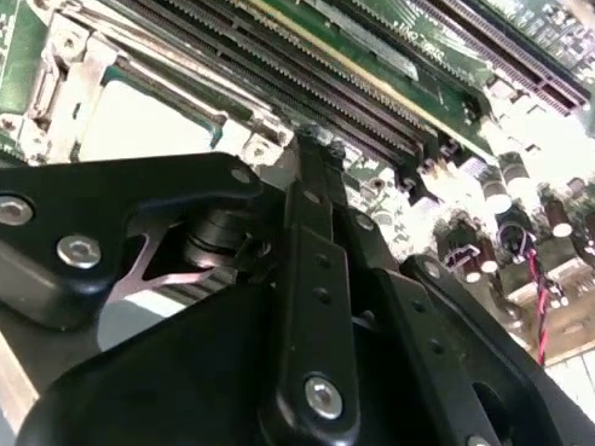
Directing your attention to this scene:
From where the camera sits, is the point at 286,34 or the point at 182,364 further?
the point at 286,34

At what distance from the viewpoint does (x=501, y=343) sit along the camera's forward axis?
4.00 inches

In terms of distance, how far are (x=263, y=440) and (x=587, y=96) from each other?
0.128 m

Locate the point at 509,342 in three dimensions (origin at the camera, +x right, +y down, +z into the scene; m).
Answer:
(0.044, 0.025, 0.104)

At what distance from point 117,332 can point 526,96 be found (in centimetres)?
19.4

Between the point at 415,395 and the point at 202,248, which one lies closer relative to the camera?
the point at 415,395

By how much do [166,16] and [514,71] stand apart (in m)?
0.100

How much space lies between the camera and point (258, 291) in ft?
0.283

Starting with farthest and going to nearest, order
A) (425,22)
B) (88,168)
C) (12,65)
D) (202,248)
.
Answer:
1. (12,65)
2. (425,22)
3. (202,248)
4. (88,168)

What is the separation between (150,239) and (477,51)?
10.5cm

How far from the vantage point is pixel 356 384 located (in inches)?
2.73

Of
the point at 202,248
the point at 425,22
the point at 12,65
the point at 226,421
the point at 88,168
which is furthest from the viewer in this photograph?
the point at 12,65

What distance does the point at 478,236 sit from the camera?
0.189 metres

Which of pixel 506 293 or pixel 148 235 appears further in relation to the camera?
pixel 506 293

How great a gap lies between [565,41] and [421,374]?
0.108 meters

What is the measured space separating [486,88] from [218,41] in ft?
0.268

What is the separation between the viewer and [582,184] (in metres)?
0.168

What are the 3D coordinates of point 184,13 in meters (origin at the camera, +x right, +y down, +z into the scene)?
(-0.033, -0.061, 0.136)

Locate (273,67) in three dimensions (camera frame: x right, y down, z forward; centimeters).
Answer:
(-0.7, -4.8, 14.6)

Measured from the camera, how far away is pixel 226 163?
113mm

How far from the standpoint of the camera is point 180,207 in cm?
9.6

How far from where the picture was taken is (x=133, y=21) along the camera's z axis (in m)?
0.139

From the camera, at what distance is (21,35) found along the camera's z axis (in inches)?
5.77
